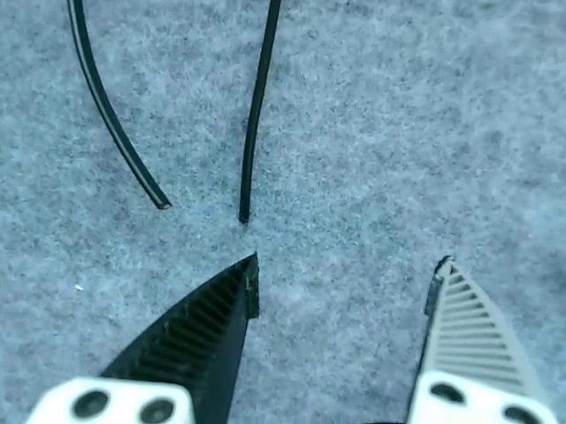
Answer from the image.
Please verify whether the lens is less than 30 cm from pixel (x=473, y=132). Yes or no?
yes
Range to pixel (x=406, y=377)?
13.5 cm
Give me the range from the camera to pixel (x=520, y=151).
12.6 cm
Pixel (x=443, y=155) to pixel (x=77, y=293), how far?
13.4 cm
How far is pixel (x=406, y=377) away from pixel (x=179, y=353)?
8.3 cm
